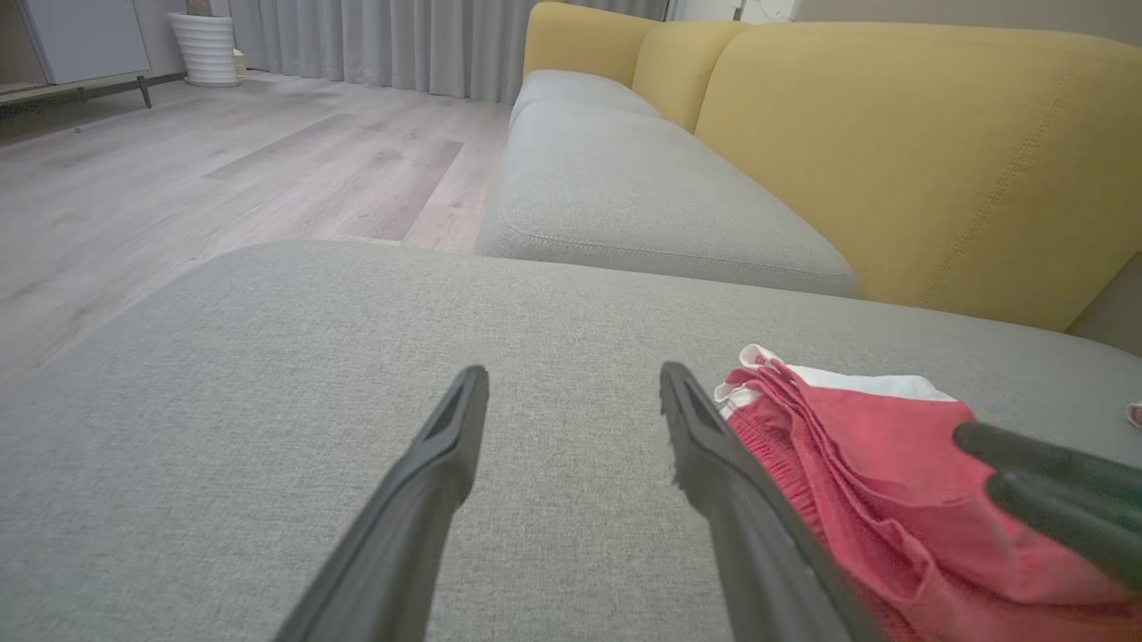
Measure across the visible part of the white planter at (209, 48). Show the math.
Physical size ≈ 28.7 cm
Edge pixels: (181, 51), (234, 46)
Apparent size = sqrt((234 - 181)^2 + (51 - 46)^2) = 53 px
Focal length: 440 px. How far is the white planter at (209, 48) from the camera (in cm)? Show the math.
Distance = focal length * physical size / apparent size = 440 * 28.7 / 53 = 238.3 cm
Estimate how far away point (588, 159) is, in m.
0.787
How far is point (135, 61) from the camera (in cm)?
180.0
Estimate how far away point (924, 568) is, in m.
0.135
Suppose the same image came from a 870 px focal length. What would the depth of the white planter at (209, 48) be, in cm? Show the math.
Distance = focal length * physical size / apparent size = 870 * 28.7 / 53 = 471.1 cm
